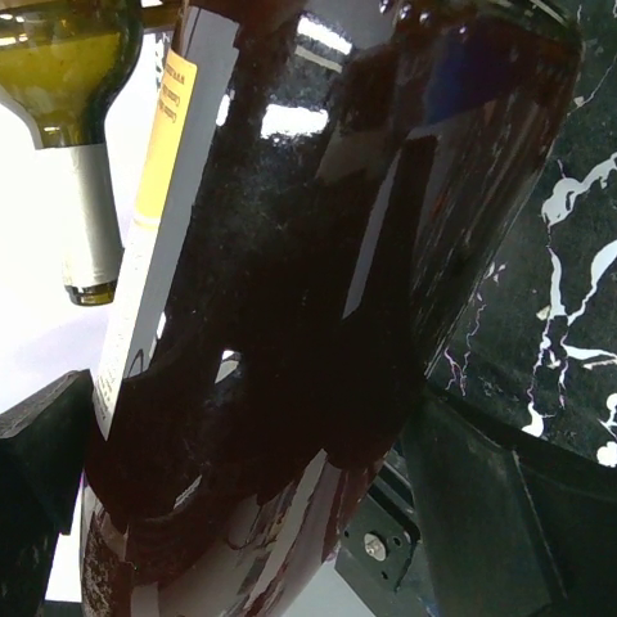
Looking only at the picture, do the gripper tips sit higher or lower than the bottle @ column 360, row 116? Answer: Lower.
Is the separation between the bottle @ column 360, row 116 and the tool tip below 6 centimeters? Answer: No.
